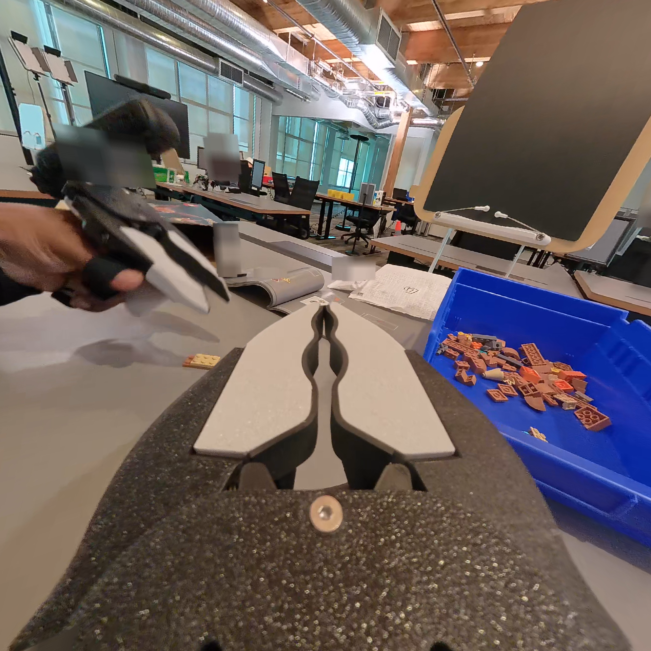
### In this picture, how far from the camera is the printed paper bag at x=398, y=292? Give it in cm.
53 centimeters

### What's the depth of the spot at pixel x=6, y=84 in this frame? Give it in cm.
216 centimeters

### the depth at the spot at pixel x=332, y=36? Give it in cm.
472 centimeters

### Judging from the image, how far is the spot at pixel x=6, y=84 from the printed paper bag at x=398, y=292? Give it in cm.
362 centimeters

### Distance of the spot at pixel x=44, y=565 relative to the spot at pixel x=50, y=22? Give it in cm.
769 centimeters

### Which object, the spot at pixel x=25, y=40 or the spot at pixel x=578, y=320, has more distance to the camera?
the spot at pixel x=25, y=40

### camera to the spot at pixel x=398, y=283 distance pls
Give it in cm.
55 centimeters

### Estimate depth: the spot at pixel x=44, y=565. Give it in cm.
13 centimeters

